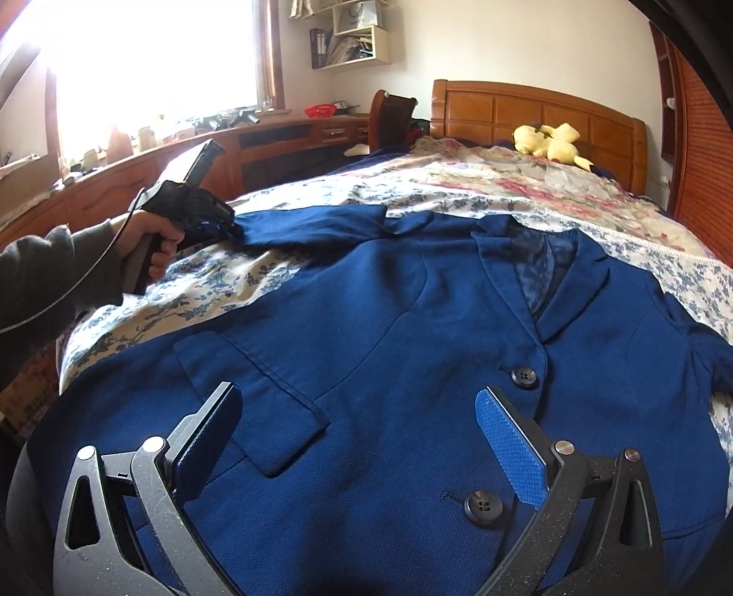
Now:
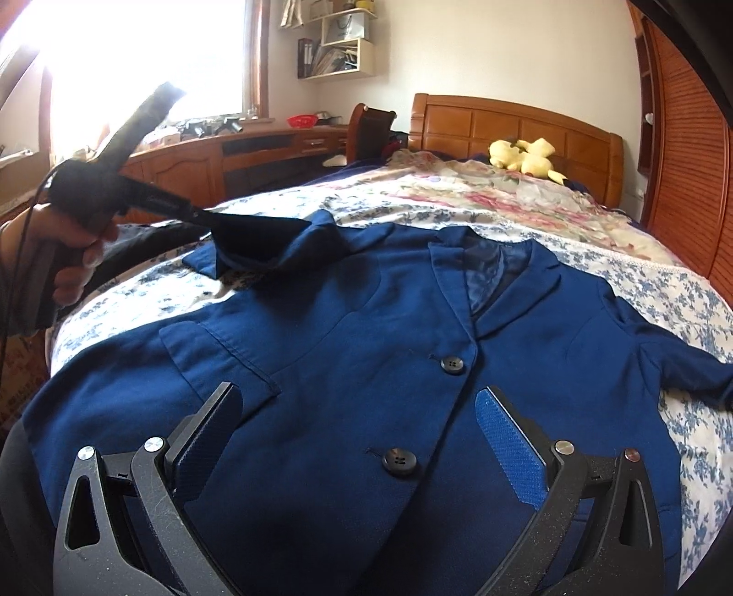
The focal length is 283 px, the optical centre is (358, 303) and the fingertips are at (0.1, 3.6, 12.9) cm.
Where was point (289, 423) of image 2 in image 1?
[345, 465]
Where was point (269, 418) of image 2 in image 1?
[319, 459]
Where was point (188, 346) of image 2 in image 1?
[210, 364]
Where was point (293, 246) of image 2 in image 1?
[328, 239]
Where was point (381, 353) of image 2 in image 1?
[445, 365]
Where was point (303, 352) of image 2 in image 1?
[351, 367]
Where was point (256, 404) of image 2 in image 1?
[302, 441]
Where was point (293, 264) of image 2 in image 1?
[329, 259]
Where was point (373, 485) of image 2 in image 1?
[455, 542]
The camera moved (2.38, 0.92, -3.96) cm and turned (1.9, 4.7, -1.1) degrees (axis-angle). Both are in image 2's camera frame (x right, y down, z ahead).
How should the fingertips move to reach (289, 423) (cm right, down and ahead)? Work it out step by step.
Same point in image 1: (345, 465)
Lens distortion: too large to triangulate
Depth by eye ≈ 15.6 cm
Right of the camera ≈ -4.1 cm
Down from the camera ≈ 7.2 cm
Offset = (right, down, depth) - fingertips = (-4.1, 7.2, 15.6) - (0.1, 3.6, 12.9) = (-4.2, 3.6, 2.7) cm
If I closed now, would that point be between the fingertips? no
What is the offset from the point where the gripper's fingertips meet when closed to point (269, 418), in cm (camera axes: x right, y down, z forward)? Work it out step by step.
Same point in image 1: (319, 459)
Lens distortion: too large to triangulate
Depth by eye ≈ 15.7 cm
Right of the camera ≈ -5.5 cm
Down from the camera ≈ 7.0 cm
Offset = (right, down, depth) - fingertips = (-5.5, 7.0, 15.7) - (0.1, 3.6, 12.9) = (-5.6, 3.4, 2.8) cm
If I closed now, would that point be between the fingertips? no
